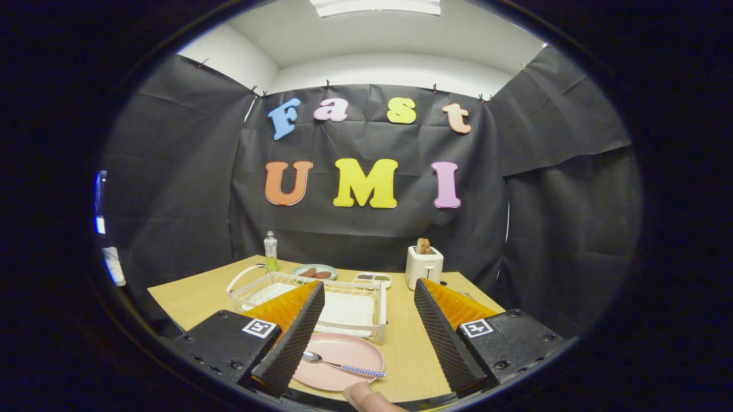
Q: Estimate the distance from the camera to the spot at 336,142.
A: 103.0cm
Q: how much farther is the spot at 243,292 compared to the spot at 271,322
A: 30.1cm
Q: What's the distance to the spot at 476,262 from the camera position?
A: 97.4cm
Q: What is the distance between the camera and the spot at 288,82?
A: 106.0cm
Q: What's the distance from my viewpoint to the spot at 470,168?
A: 100.4cm
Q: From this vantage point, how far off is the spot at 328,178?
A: 101.9cm
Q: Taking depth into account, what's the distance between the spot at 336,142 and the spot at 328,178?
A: 26.4cm
